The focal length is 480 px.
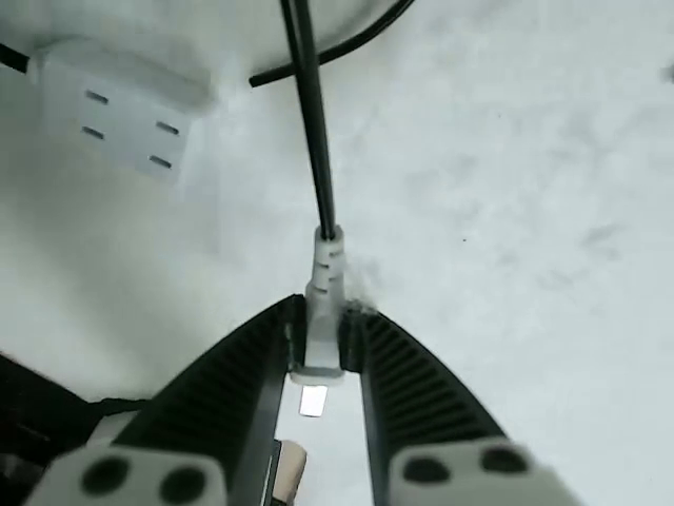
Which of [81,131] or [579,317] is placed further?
[579,317]

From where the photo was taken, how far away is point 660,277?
176 mm

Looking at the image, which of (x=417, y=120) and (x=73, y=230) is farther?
(x=73, y=230)

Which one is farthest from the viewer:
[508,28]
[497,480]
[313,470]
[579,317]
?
[313,470]

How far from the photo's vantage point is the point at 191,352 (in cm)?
22.8

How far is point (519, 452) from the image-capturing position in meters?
0.08

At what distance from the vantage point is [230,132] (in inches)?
6.37

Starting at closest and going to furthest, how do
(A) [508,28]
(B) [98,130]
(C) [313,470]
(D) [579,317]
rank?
(A) [508,28] → (B) [98,130] → (D) [579,317] → (C) [313,470]

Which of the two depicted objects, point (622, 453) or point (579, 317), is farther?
point (622, 453)

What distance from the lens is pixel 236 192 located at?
175 millimetres

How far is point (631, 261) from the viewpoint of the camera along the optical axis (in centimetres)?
17.3

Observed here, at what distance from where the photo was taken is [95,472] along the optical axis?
72 mm

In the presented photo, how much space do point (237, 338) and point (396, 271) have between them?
0.09 meters

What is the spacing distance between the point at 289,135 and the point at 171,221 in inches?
2.41

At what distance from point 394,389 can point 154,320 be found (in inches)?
6.00

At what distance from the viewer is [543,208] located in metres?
0.17

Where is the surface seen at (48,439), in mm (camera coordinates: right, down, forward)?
(-155, 106, 264)

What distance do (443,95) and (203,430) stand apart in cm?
11.5

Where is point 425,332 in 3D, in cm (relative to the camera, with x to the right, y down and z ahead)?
(4.0, 3.7, 20.4)

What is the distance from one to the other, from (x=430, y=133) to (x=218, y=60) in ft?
0.23

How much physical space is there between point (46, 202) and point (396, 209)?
13.5 centimetres

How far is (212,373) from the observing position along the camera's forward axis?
10.1 cm

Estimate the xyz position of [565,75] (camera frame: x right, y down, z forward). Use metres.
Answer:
(0.068, -0.050, 0.140)
